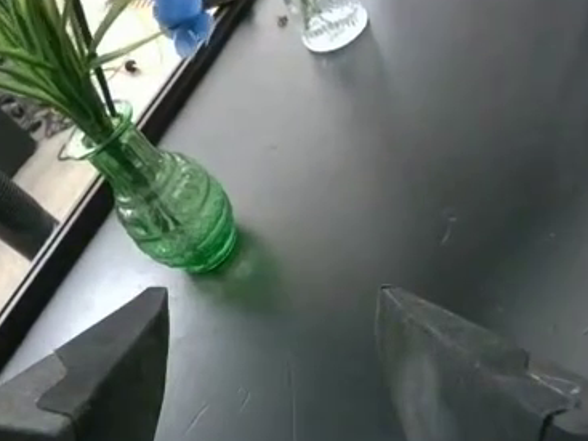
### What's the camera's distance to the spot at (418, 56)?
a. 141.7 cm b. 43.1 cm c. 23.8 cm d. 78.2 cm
b

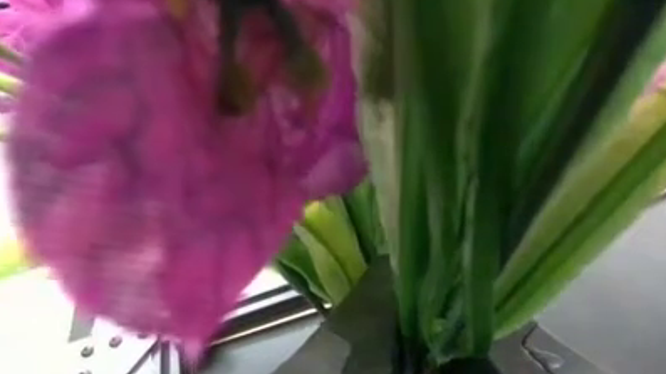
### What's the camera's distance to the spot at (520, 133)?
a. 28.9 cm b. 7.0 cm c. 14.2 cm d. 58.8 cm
b

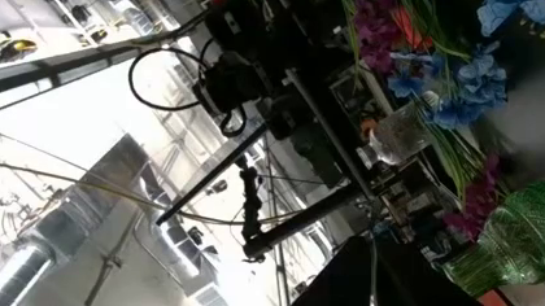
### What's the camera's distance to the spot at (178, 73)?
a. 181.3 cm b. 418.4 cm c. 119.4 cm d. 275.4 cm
b

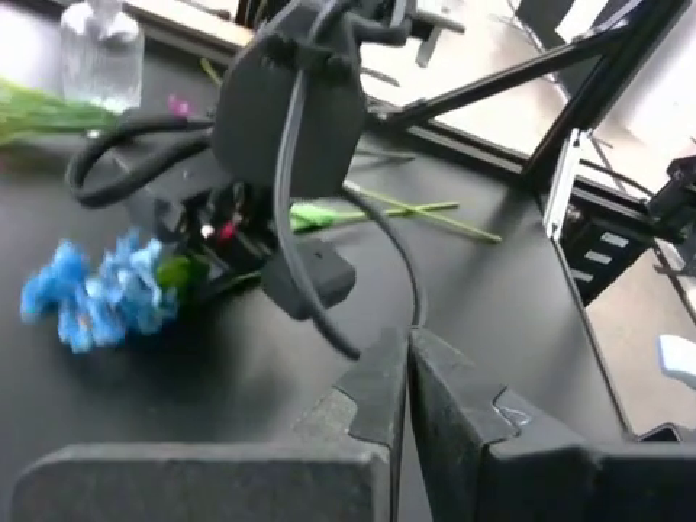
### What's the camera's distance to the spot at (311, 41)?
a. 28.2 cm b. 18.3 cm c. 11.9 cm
b

